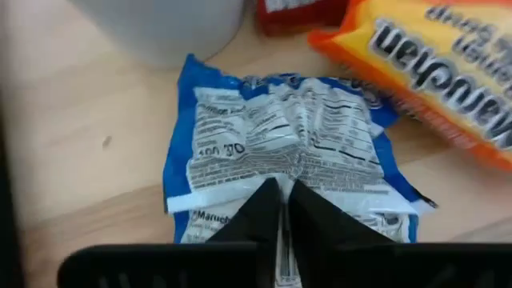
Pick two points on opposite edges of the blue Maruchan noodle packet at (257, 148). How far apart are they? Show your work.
Actual size ~ 10.5 cm
Opposite edges: (169, 148), (391, 148)
Apparent size = 391 - 169 = 222 px
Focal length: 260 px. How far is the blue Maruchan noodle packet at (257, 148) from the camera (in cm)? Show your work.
Distance = focal length * actual size / apparent size = 260 * 10.5 / 222 = 12.3 cm
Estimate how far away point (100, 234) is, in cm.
14.5
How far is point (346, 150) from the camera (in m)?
0.117
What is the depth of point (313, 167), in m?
0.111
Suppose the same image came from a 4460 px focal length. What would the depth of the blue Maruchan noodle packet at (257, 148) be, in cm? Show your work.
Distance = focal length * actual size / apparent size = 4460 * 10.5 / 222 = 210.9 cm
